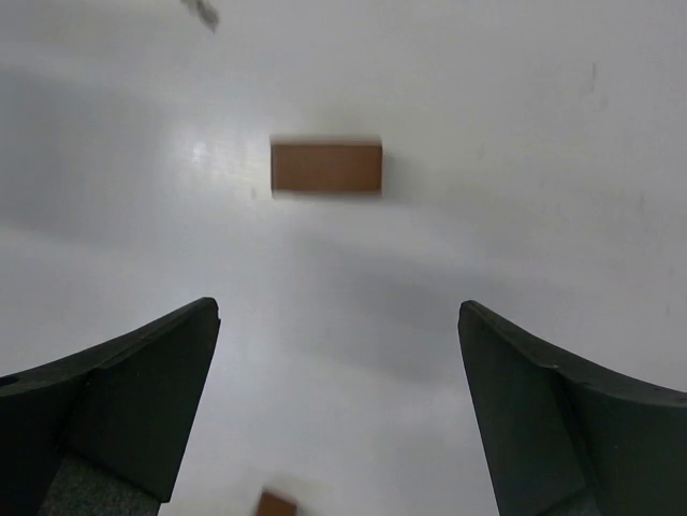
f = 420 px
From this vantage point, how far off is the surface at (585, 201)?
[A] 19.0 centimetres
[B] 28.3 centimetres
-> B
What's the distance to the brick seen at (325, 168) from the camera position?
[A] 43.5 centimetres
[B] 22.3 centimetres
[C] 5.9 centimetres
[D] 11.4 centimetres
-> B
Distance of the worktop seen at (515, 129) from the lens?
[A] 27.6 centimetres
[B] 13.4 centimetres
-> A
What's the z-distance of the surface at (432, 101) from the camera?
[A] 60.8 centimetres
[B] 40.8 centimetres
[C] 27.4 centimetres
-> C
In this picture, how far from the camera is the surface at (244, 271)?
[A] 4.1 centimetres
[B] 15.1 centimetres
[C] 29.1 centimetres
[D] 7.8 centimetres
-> C
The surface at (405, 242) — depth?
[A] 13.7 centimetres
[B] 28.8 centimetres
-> B
